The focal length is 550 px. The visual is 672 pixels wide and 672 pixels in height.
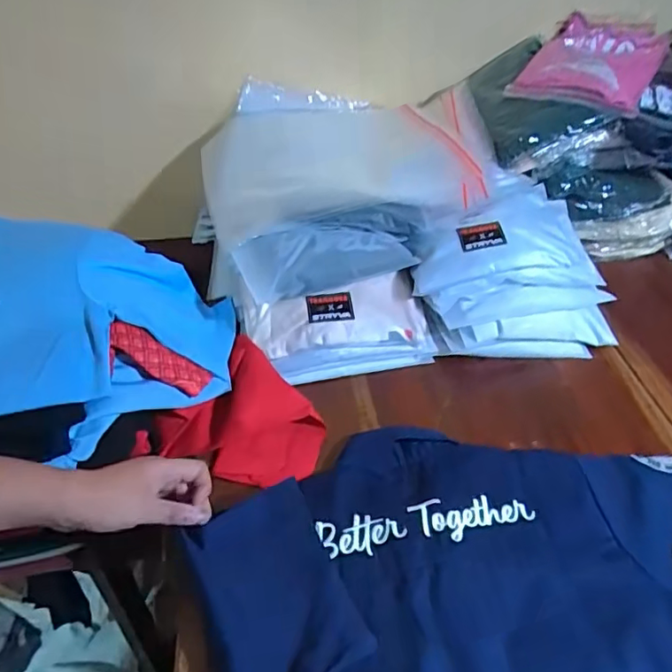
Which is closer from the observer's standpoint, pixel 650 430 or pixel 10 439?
pixel 10 439

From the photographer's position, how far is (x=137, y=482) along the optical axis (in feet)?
1.553

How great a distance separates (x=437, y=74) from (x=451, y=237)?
617 mm

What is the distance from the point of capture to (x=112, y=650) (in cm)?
106.7

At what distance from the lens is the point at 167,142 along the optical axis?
0.945 meters

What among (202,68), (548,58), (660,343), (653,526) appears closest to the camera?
(653,526)

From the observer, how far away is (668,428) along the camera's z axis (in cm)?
67.6

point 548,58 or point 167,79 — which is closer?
point 167,79

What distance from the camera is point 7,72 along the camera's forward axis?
28.42 inches

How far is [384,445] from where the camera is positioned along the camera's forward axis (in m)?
0.614

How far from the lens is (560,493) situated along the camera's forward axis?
0.586 m

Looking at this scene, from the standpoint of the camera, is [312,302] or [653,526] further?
[312,302]

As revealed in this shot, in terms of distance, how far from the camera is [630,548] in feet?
1.769

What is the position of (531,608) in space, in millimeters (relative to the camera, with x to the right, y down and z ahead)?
(174, 242, 491)

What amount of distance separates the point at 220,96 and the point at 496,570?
2.311 feet

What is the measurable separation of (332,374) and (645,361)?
0.431m

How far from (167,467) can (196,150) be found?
2.237 feet

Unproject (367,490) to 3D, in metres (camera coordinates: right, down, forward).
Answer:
(0.034, 0.163, 0.587)

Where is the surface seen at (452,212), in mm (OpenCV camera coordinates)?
(164, -174, 755)

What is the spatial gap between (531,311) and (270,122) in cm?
54.7

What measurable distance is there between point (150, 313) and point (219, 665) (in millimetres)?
350

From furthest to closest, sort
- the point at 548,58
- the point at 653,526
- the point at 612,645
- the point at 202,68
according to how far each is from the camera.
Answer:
1. the point at 548,58
2. the point at 202,68
3. the point at 653,526
4. the point at 612,645

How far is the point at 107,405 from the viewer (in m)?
0.539
